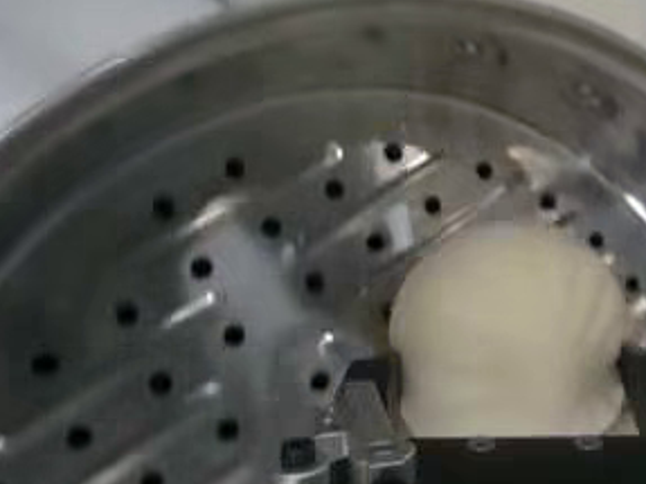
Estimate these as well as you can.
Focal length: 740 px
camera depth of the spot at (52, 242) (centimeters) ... 23
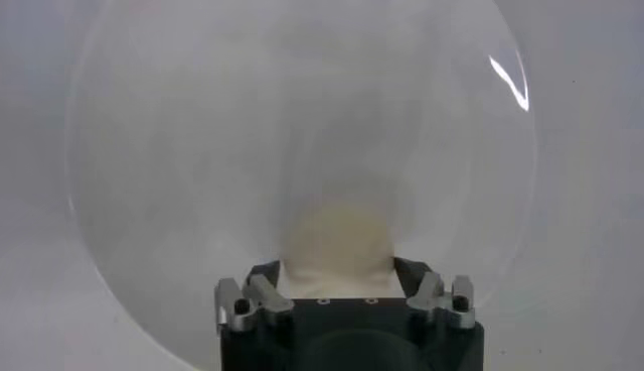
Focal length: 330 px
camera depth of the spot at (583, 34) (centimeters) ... 28
